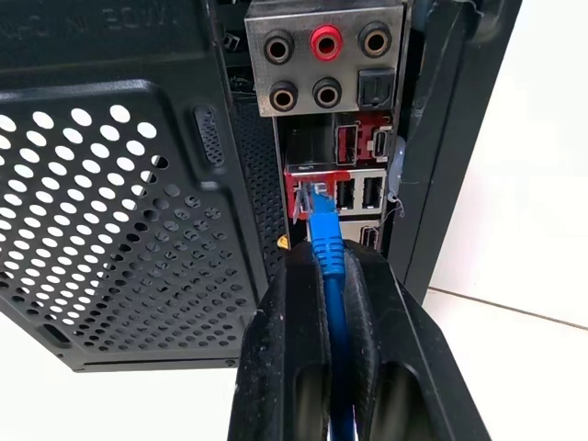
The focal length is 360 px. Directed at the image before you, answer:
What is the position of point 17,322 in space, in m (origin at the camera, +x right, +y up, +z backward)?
(-0.125, -0.047, -0.165)

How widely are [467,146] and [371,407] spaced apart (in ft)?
0.238

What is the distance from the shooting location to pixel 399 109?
0.319ft

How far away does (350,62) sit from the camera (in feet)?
0.295

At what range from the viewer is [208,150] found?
0.349 feet

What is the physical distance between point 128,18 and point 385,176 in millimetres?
78

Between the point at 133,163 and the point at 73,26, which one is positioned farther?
the point at 133,163

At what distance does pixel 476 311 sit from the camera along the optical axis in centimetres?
21.9

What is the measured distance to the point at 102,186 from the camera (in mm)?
109

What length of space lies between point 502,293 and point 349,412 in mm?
200

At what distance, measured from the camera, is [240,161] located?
10.6cm

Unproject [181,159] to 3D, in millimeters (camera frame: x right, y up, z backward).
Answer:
(-31, 17, -102)

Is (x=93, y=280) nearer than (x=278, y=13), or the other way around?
(x=278, y=13)

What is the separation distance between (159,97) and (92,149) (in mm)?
27

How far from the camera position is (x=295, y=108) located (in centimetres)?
9.8

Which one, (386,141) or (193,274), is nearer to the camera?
(386,141)

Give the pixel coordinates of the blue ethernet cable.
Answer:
(323,243)

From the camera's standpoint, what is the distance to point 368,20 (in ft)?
0.273

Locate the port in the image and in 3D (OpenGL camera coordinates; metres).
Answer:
(300, 195), at (0.004, 0.008, -0.119)
